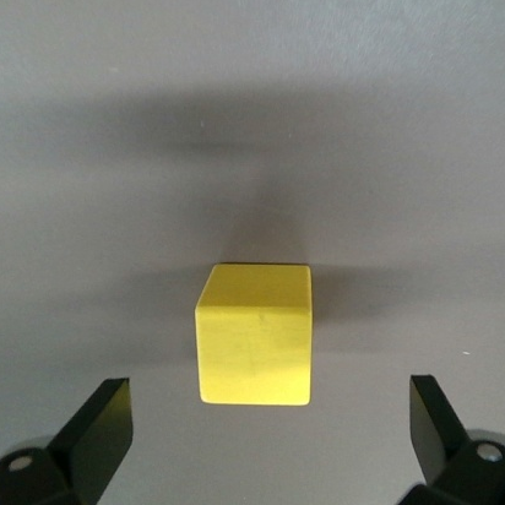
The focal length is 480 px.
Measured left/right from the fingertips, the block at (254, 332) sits 0.9cm to the left.
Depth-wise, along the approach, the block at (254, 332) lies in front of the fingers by 4.0cm.
